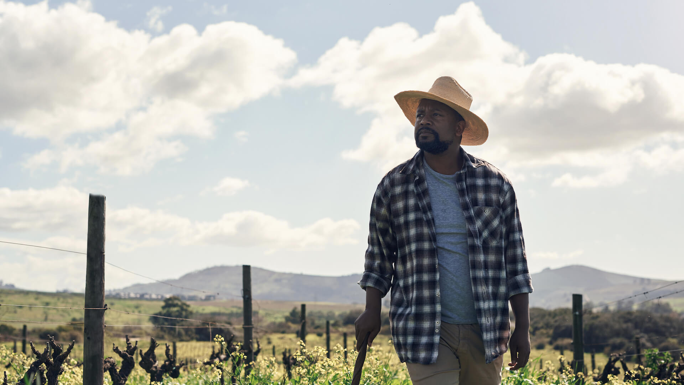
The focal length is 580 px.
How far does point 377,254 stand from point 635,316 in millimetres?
45428

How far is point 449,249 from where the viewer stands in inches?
140

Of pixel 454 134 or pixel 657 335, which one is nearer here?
pixel 454 134

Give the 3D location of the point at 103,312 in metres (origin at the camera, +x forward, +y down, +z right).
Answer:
(5.81, 1.20, -2.39)

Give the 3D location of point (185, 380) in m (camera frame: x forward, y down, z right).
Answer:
(7.62, 2.47, -2.05)

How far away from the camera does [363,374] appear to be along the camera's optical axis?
647cm

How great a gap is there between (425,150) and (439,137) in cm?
12

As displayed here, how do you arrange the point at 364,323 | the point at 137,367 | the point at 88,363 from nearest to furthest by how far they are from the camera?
the point at 364,323 → the point at 88,363 → the point at 137,367

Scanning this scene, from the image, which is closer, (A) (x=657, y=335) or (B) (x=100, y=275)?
(B) (x=100, y=275)

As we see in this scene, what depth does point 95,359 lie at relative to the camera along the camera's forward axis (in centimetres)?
567

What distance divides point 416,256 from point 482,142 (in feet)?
4.42

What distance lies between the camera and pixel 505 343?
3609mm

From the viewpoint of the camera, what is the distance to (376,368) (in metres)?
6.53

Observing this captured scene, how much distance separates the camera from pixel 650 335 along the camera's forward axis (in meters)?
38.9

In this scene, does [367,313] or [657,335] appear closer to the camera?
[367,313]

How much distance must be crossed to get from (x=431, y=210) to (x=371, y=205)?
1.47 ft

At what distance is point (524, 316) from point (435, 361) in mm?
690

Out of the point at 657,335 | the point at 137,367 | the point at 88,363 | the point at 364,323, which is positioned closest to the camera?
the point at 364,323

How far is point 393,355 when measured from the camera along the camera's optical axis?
15984 mm

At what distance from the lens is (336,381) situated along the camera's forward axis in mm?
6469

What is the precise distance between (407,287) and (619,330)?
1669 inches

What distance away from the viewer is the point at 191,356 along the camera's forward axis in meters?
29.6

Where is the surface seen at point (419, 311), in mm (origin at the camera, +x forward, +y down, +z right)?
(3445, 705, 460)
